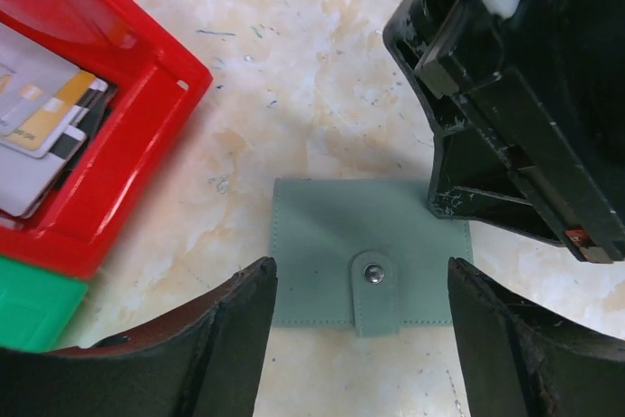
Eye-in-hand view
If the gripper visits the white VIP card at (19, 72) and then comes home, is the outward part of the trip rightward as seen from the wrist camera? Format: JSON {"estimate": "no"}
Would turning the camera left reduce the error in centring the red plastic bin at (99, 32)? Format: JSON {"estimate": "yes"}
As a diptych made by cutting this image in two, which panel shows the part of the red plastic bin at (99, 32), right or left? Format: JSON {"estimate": "left"}
